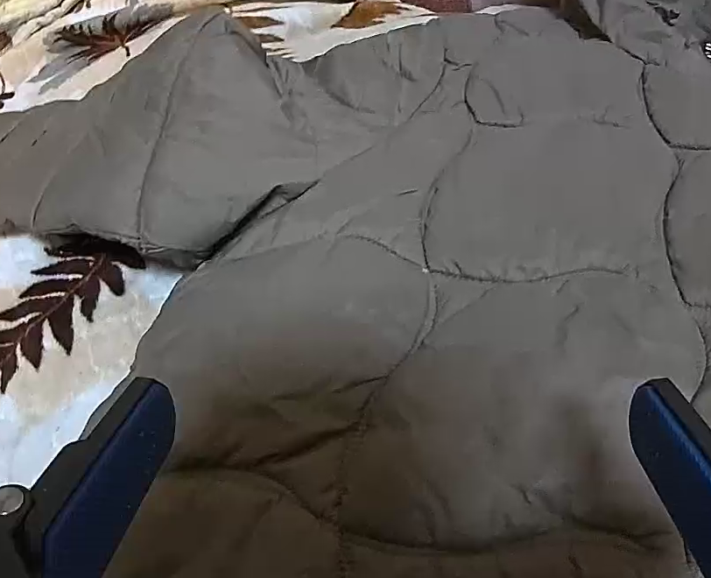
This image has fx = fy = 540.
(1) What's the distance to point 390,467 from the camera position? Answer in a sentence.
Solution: The picture puts point 390,467 at a depth of 14.9cm.
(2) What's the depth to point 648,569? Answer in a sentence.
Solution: Seen from the camera, point 648,569 lies at a depth of 11.6cm.
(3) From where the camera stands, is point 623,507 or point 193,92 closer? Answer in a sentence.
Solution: Comparing point 623,507 with point 193,92, the nearer to the camera is point 623,507.
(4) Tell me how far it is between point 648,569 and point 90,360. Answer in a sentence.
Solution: The direct distance between point 648,569 and point 90,360 works out to 22.8cm.
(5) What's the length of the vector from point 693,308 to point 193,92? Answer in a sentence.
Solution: Measured in 3D, the distance from point 693,308 to point 193,92 is 23.6cm.
